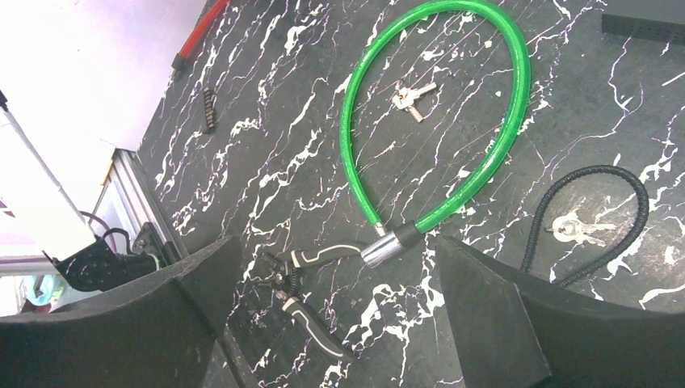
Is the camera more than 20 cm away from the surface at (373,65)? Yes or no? Yes
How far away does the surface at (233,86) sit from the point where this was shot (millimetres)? Roughly 529 mm
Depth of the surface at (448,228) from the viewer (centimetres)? Roughly 31.2 cm
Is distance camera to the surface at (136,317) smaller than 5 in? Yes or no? Yes
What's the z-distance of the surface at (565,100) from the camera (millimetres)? Roughly 270 mm
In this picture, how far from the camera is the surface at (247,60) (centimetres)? Roughly 51.7 cm
